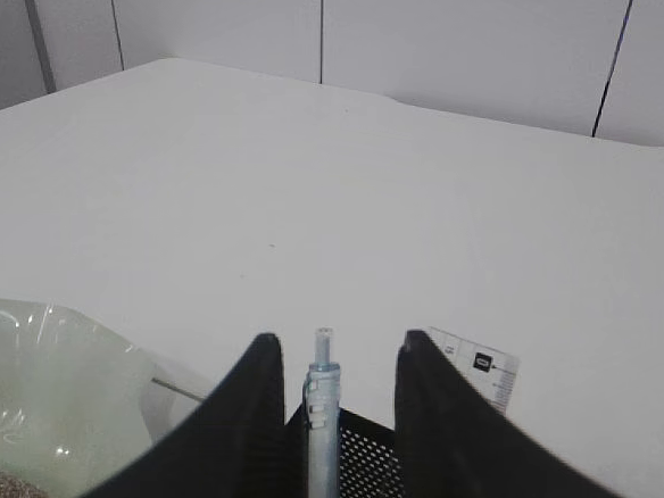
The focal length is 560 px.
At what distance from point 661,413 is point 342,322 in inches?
7.92

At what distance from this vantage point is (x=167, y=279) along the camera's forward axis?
0.432m

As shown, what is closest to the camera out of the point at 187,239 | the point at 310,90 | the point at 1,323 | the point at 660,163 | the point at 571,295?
the point at 1,323

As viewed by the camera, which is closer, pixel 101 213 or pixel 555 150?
pixel 101 213

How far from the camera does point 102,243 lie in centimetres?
47.1

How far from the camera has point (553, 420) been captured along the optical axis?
32.5cm

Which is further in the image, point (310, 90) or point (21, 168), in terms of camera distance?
point (310, 90)

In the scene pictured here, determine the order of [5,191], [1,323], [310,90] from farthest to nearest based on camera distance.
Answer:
1. [310,90]
2. [5,191]
3. [1,323]

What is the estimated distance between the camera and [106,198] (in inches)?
21.14

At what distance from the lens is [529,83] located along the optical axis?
71.8 cm

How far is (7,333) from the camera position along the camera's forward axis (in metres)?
0.318

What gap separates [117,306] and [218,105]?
1.425 feet

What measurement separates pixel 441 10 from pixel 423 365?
0.711 metres

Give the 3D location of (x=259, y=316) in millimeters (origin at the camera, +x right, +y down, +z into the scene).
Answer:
(-51, 48, 396)

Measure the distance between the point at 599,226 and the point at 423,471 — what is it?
1.574 ft

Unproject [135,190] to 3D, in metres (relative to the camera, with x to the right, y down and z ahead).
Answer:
(-0.192, -0.058, 0.551)

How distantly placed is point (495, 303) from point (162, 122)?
1.597 feet

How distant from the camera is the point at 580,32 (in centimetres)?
66.1

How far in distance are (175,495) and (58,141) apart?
26.34 inches

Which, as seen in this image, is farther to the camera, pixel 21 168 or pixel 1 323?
pixel 21 168

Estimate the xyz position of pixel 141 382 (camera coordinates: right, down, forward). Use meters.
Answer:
(-0.093, 0.065, 0.278)

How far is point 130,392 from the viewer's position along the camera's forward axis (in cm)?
27.5

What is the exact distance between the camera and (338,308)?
406 mm
